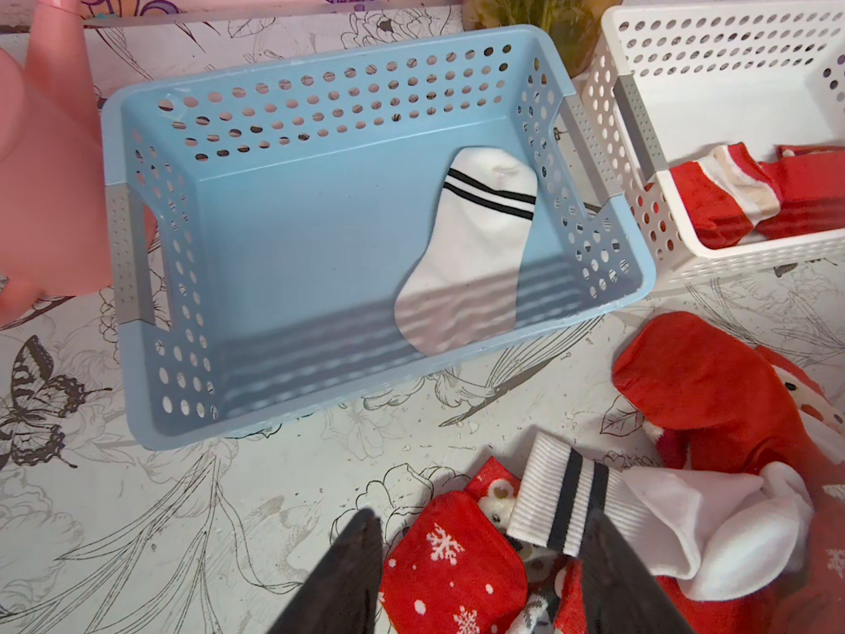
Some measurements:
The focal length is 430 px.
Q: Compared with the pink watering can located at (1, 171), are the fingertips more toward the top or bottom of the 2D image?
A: Bottom
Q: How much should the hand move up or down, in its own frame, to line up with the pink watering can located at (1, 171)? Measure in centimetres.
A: up by 4.4
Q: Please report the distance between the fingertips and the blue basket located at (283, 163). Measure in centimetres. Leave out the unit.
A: 33.5
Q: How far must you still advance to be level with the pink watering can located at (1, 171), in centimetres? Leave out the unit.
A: 14.9
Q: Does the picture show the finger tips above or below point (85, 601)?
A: Above
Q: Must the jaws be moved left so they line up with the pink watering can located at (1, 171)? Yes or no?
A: Yes
